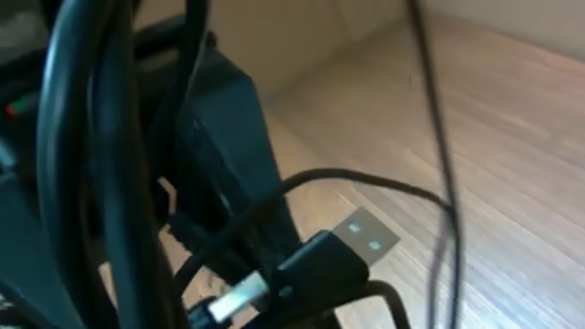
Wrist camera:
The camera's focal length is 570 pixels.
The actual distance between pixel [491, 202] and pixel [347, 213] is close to 14.0 cm.
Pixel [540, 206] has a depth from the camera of 52.0 cm.
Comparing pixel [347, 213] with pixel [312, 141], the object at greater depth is pixel [312, 141].
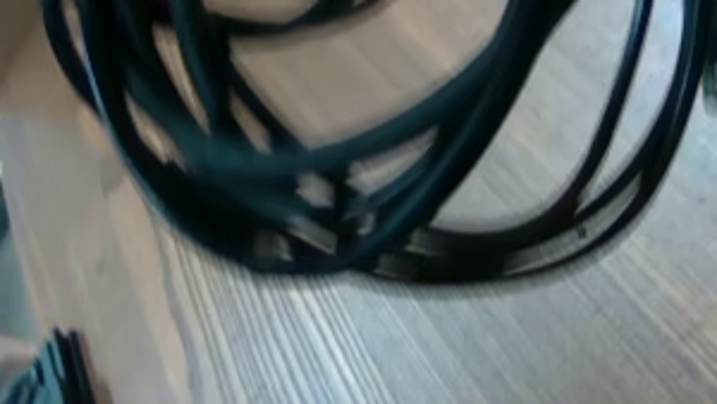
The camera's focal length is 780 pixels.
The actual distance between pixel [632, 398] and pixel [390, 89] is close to 20.8 cm.
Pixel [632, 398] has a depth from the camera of 29.0 cm.
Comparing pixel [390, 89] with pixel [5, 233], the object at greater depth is pixel [5, 233].
